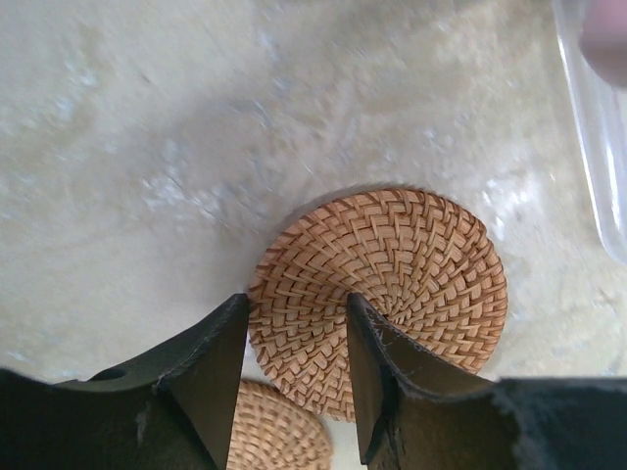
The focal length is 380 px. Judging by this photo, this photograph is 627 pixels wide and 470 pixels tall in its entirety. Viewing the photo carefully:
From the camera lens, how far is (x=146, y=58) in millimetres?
123

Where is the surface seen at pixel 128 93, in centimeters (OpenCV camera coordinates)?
(-6.3, -4.8, 12.6)

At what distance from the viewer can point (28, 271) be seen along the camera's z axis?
0.144 meters

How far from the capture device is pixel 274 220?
14.5 centimetres

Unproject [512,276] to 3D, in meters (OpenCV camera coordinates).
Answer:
(0.082, 0.016, 0.160)

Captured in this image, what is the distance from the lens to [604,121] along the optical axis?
0.141m

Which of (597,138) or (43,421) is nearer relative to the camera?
(43,421)

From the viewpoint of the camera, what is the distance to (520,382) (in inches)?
1.30

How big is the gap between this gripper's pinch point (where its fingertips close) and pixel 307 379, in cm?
3.5

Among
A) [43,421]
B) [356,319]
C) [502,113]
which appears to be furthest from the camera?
[502,113]

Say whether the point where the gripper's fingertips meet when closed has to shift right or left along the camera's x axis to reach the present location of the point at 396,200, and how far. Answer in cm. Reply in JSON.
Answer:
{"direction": "right", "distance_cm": 3.7}

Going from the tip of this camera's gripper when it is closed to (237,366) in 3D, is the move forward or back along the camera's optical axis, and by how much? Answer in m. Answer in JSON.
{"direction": "back", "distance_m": 0.029}

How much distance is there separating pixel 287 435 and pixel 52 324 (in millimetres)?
111

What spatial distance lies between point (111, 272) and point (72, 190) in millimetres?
33

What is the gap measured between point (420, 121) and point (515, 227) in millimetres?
59

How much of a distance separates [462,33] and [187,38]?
9.2 cm

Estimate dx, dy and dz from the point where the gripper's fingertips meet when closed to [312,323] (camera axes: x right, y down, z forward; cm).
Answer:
(0.6, 0.9, 0.2)

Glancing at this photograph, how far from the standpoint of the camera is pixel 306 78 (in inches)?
5.08

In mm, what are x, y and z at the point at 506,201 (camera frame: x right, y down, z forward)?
(74, -15, 149)

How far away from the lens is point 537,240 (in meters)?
0.155

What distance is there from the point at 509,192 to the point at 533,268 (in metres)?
0.037

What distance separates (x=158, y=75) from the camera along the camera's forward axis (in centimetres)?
12.5

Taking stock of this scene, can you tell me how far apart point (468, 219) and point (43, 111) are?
156mm

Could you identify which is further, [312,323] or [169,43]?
[312,323]

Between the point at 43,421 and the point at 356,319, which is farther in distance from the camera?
the point at 356,319

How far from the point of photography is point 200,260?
14.8 centimetres

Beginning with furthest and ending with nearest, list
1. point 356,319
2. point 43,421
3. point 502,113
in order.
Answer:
point 502,113 → point 356,319 → point 43,421
